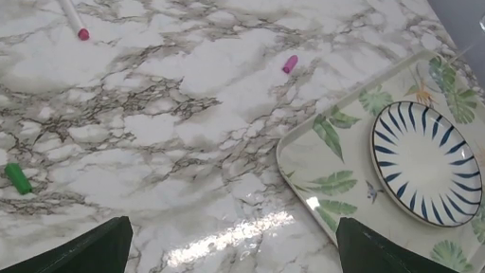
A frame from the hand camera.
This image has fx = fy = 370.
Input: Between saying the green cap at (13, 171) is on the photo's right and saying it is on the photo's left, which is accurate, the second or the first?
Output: the second
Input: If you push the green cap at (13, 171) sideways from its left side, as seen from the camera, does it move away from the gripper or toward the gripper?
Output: toward the gripper
